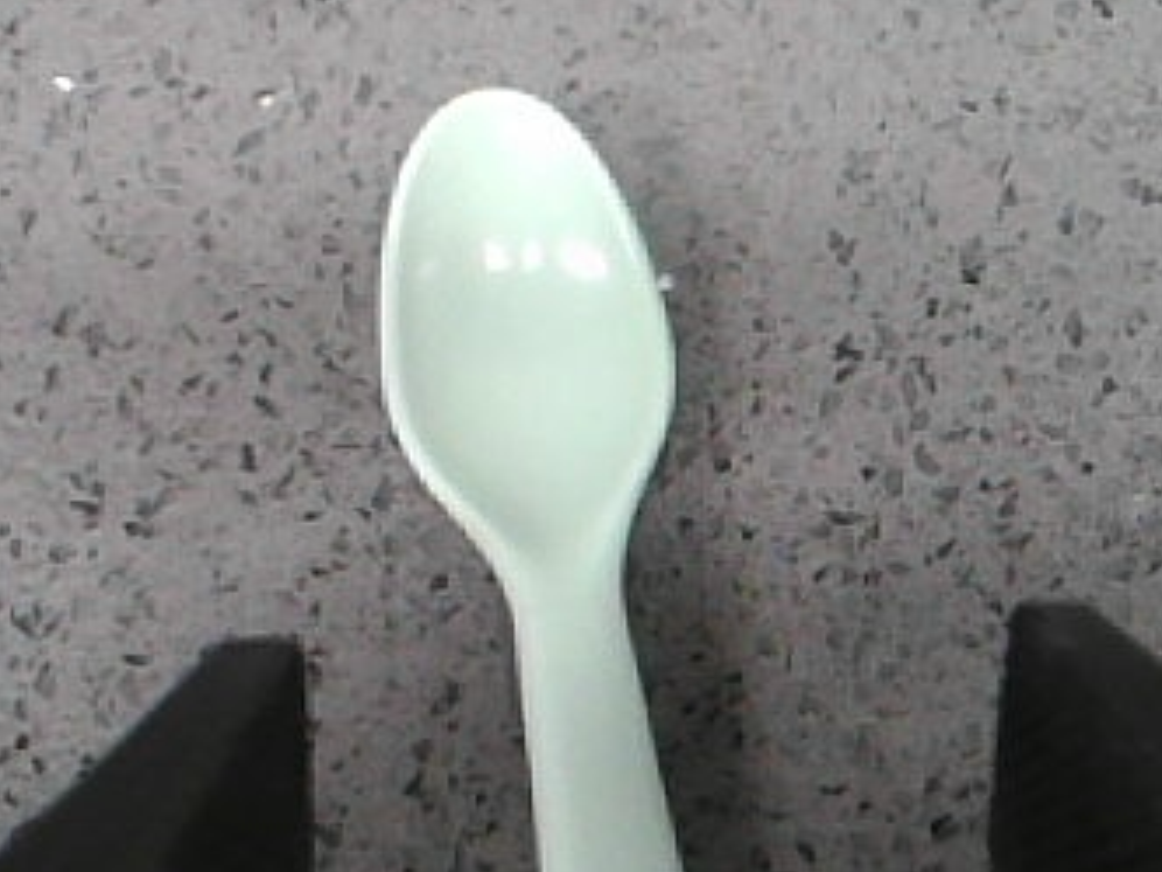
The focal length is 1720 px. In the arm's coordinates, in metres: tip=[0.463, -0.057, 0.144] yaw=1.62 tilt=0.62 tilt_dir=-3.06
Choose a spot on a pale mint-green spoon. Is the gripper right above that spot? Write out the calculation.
Pale mint-green spoon: at (526, 330)
Spot straight below the gripper: (645, 724)
Offset right in the picture ~ -0.014 m
Offset up in the picture ~ 0.043 m
Picture right, in the arm's axes = (cos(yaw), sin(yaw)) = (cos(1.62), sin(1.62)) = (-0.049, 0.999)
Picture up, in the arm's axes = (-sin(yaw), cos(yaw)) = (-0.999, -0.049)
Move = offset right * picture right + offset up * picture up = -0.014 * (-0.049, 0.999) + 0.043 * (-0.999, -0.049) = (-0.042, -0.016) m
New position = tip + move = (0.463, -0.057) + (-0.042, -0.016) = (0.421, -0.073) m
Distance to move = sqrt((-0.042)**2 + (-0.016)**2) = 0.045 m
Lined up (within 0.02 m)? 0.045 >= 0.02, so no
